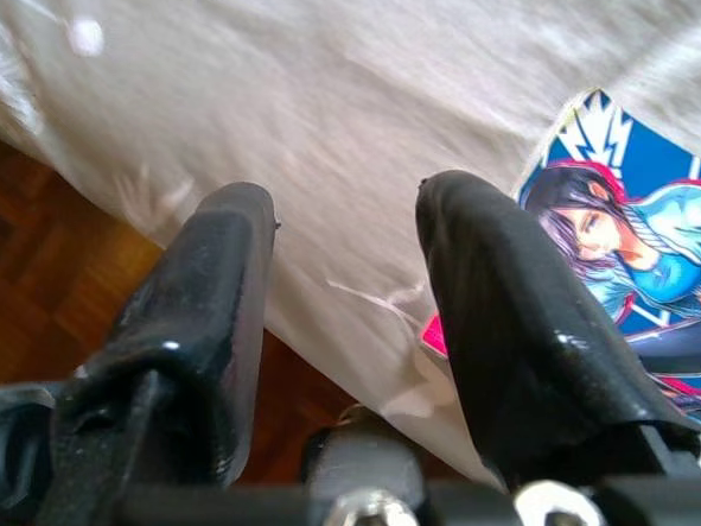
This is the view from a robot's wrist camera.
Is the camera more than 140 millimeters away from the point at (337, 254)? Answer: Yes
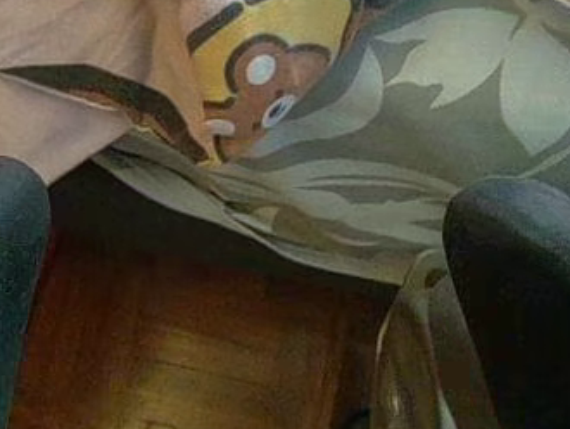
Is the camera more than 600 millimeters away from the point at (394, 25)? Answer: No
